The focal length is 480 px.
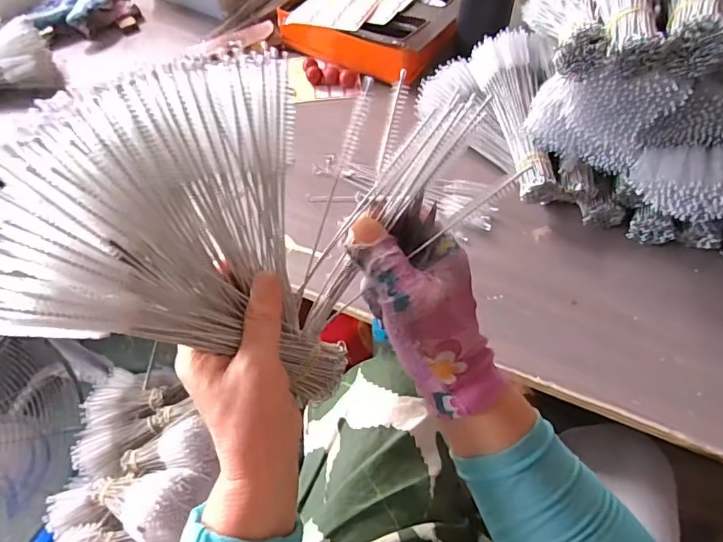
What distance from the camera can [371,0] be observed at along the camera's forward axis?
76.9cm

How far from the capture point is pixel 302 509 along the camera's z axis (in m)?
0.479

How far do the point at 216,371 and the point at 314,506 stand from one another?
0.256 m

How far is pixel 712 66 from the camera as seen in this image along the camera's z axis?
397 mm

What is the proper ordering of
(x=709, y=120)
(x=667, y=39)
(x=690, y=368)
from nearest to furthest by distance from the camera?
(x=667, y=39)
(x=709, y=120)
(x=690, y=368)

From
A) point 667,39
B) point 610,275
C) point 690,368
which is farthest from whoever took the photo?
point 610,275

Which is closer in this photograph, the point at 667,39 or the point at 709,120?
the point at 667,39

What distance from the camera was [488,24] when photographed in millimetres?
692

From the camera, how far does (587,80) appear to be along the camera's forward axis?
43.6 cm

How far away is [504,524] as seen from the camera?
0.984 feet

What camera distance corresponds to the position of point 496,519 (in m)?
0.304

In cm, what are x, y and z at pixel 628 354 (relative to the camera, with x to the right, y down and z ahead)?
(28.2, 8.8, 50.1)

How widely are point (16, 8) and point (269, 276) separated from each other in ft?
2.987

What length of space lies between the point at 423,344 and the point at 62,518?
28.60 inches

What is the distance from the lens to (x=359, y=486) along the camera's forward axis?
0.461m

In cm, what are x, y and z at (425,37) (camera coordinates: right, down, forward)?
(9.6, -35.0, 69.4)

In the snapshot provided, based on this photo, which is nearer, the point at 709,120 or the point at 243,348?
the point at 243,348

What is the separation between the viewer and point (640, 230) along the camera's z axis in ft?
1.830

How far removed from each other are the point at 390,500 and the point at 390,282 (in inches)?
10.90

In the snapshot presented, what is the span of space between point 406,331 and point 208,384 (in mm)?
117

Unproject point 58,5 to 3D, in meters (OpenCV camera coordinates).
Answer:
(-0.516, -0.455, 0.809)

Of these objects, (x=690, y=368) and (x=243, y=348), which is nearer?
(x=243, y=348)

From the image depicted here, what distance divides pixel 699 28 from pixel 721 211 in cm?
18.8
